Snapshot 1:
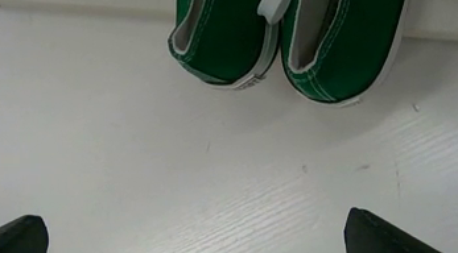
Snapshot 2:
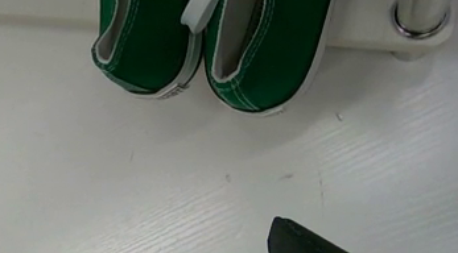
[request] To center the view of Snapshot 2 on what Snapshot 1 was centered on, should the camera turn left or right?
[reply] Left
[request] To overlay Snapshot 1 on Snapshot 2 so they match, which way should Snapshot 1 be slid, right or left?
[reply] Left
